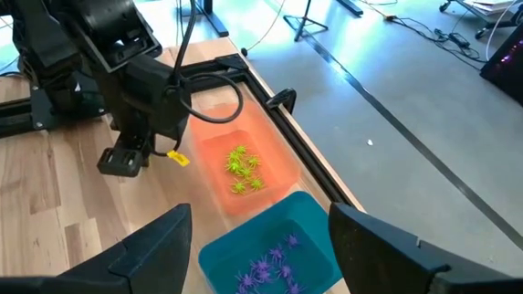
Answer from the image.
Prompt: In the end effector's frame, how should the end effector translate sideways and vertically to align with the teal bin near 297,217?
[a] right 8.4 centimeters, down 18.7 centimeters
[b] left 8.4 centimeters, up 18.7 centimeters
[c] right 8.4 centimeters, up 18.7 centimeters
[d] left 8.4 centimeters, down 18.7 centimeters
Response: [a] right 8.4 centimeters, down 18.7 centimeters

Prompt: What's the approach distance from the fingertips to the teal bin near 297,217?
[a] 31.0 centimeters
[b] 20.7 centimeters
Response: [a] 31.0 centimeters

